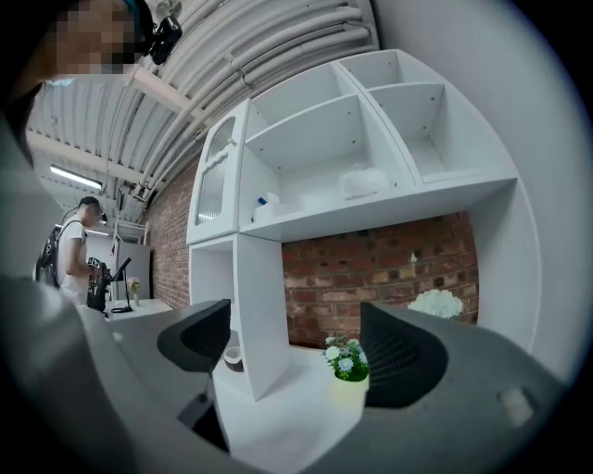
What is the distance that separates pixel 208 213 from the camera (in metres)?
0.426

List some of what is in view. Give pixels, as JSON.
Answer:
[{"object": "person", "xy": [74, 249]}]

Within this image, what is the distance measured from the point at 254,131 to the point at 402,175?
54.3 centimetres

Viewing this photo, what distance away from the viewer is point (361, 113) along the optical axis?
0.299 metres

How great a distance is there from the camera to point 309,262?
57.0 cm

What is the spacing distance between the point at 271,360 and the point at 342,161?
2.462ft

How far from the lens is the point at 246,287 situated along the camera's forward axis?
33.9 centimetres

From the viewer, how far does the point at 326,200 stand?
0.508 m

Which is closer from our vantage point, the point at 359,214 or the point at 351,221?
the point at 359,214

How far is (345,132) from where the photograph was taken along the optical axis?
0.394m

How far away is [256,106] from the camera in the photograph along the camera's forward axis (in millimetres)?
508

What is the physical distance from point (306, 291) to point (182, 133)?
1924 mm

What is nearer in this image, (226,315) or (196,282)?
(226,315)

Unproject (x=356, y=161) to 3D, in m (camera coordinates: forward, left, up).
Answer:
(0.474, -0.235, 0.282)

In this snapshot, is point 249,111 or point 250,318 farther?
point 249,111

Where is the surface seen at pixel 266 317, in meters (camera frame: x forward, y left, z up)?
(0.382, 0.086, -0.248)

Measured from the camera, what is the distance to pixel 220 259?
0.558 m

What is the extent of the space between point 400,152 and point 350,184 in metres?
0.123
